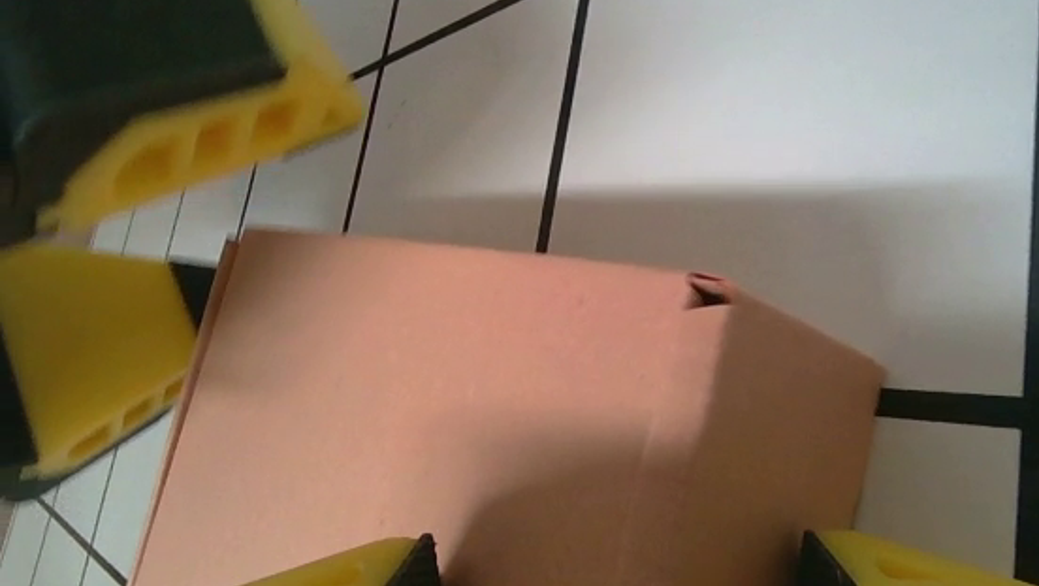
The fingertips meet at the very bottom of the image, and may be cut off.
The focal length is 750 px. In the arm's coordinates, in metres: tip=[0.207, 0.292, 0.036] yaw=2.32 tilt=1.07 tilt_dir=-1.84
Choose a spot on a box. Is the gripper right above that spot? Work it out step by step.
Box: pixel (616, 443)
Spot straight below the gripper: (618, 574)
Gap right in the picture ≈ 0.011 m
Gap up in the picture ≈ 0.013 m
Picture right, in the arm's axes = (cos(yaw), sin(yaw)) = (cos(2.32), sin(2.32)) = (-0.681, 0.732)
Picture up, in the arm's axes = (-sin(yaw), cos(yaw)) = (-0.732, -0.681)
Move = gap right × picture right + gap up × picture up = 0.011 × (-0.681, 0.732) + 0.013 × (-0.732, -0.681) = (-0.017, -0.001) m
Target = tip + move = (0.207, 0.292) + (-0.017, -0.001) = (0.190, 0.291) m
Distance to move = √((-0.017)² + (-0.001)²) = 0.017 m
Lined up (within 0.02 m)? 0.017 < 0.02, so yes
